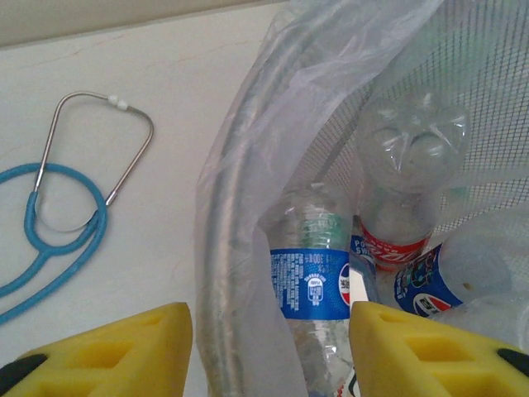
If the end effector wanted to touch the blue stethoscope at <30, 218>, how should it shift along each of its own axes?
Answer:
9.5 inches to the left, then 3.5 inches down, then 8.4 inches forward
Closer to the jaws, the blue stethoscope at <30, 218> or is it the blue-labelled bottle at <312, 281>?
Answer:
the blue-labelled bottle
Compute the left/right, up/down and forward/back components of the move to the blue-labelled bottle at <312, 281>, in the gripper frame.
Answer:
1.1 inches to the right, then 2.3 inches down, then 3.4 inches forward
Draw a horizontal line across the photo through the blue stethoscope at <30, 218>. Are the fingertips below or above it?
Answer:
below
